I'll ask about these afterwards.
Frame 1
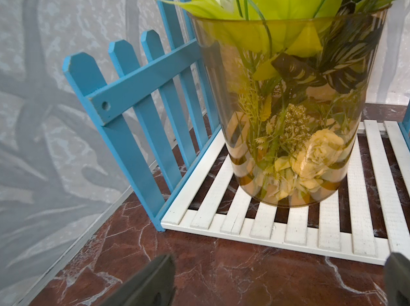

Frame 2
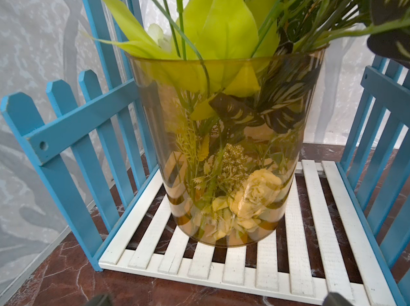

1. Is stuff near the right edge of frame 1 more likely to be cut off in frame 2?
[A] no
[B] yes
A
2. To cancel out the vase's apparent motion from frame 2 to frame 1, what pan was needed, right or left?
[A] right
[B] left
A
